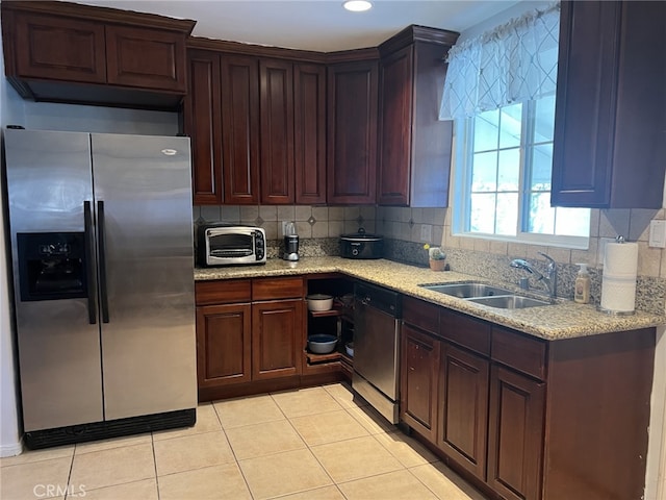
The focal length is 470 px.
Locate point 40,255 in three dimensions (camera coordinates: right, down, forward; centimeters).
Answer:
(-157, 3, 254)

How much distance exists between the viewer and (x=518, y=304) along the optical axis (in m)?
2.48

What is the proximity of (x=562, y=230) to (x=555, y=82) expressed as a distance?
747mm

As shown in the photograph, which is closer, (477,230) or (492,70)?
(492,70)

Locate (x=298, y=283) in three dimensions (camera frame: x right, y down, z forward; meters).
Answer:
(-0.25, 0.24, 3.35)

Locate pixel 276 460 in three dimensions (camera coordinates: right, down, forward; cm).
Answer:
(-30, 112, 253)

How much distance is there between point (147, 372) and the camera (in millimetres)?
2814

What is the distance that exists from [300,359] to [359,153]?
159cm

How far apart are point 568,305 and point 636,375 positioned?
379 mm

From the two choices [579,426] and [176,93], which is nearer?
[579,426]

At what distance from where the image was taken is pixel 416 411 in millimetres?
2609

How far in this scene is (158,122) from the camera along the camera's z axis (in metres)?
3.45

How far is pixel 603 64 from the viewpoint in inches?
73.4

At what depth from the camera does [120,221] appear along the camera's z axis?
2.66 m

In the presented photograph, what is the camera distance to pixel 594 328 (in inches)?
70.9

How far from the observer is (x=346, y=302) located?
139 inches

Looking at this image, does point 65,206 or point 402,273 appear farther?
point 402,273

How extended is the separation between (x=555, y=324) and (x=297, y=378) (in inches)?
83.5

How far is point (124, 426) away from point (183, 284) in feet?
2.97

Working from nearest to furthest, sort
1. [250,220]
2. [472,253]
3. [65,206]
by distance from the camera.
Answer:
[65,206], [472,253], [250,220]

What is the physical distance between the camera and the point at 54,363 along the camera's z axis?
104 inches

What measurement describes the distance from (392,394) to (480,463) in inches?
29.5

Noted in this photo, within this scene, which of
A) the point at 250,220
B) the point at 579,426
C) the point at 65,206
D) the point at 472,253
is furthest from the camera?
the point at 250,220
